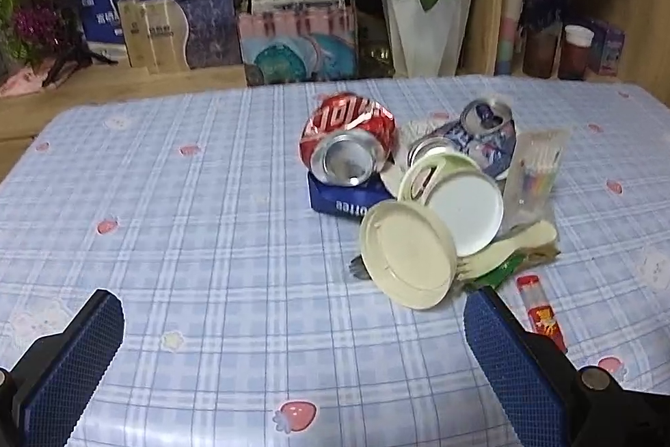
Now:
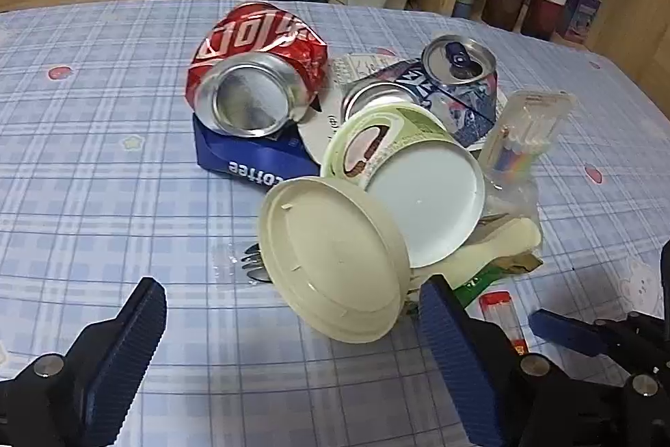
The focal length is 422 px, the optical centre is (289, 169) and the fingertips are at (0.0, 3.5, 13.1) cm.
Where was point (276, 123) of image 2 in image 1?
[366, 173]
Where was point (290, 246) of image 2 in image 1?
[381, 252]
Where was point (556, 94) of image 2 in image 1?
[558, 129]
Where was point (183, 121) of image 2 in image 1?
[295, 180]
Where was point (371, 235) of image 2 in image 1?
[433, 237]
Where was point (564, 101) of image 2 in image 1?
[562, 134]
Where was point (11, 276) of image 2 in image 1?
[182, 289]
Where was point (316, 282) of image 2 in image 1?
[400, 274]
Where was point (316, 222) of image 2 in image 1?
[397, 233]
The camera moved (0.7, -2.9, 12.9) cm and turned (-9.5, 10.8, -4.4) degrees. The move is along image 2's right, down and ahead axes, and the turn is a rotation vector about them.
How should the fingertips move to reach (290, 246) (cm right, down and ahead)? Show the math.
Match in image 1: (381, 252)
Lens distortion: small
With the camera's turn undone = (381, 252) rotated by (9.5, -10.8, 4.4) degrees = (295, 183)
Shift in y = 183 - 246 = -63 px
Pixels from centre = 183 - 169 = 14 px
Depth = (focal length * move down - pixels from centre * move ahead) / shift = (422 * (-2.9) - 14 * 12.9) / (-63) = (-1223.8 - 180.6) / (-63) = -1404.4 / (-63) = 22.3 cm
Right of the camera = (x - centre x) * depth / focal length = (290 - 289) * 22.3 / 422 = 0.1 cm
Down from the camera = (y - centre y) * depth / focal length = (246 - 169) * 22.3 / 422 = 4.1 cm
From the fingertips = (right, down, depth) - fingertips = (0.1, 4.1, 22.3) - (0.0, 3.5, 13.1) = (0.1, 0.6, 9.2) cm
Would closing now pinch that exact spot? no
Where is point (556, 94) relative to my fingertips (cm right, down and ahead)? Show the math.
Match in image 1: (558, 129)
Lens distortion: too large to triangulate
Estimated depth ~ 23.8 cm
Right of the camera ~ 17.9 cm
Down from the camera ~ -5.0 cm
From the fingertips = (right, down, depth) - fingertips = (17.9, -5.0, 23.8) - (0.0, 3.5, 13.1) = (17.9, -8.5, 10.7) cm
Would closing now pinch that exact spot? no
